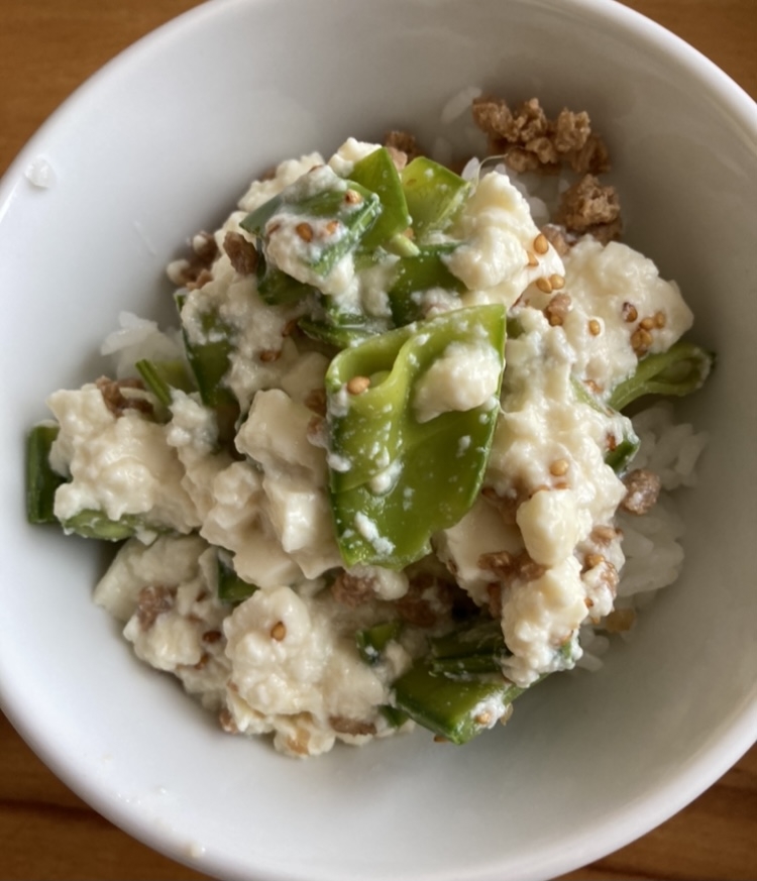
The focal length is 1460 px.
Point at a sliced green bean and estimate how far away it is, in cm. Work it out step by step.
Pixel: (665, 374)
Edge pixels: (608, 399), (713, 354)
Span in pixels = √((713 − 608)² + (399 − 354)²) = 114 px
Physical span ≈ 1.7 cm
Depth = focal length × physical span ÷ span in pixels = 1460 × 1.7 ÷ 114 = 21.8 cm
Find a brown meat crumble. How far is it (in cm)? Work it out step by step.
Pixel: (540, 136)
Edge pixels: (473, 116), (609, 158)
Span in pixels = √((609 − 473)² + (158 − 116)²) = 142 px
Physical span ≈ 2.2 cm
Depth = focal length × physical span ÷ span in pixels = 1460 × 2.2 ÷ 142 = 22.6 cm
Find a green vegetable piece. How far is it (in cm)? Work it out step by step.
Pixel: (401, 448)
Edge pixels: (372, 563), (441, 315)
Span in pixels = √((441 − 372)² + (563 − 315)²) = 257 px
Physical span ≈ 3.5 cm
Depth = focal length × physical span ÷ span in pixels = 1460 × 3.5 ÷ 257 = 19.9 cm
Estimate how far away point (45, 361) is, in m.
0.224
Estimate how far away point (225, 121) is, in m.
0.233
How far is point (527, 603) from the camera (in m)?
0.195
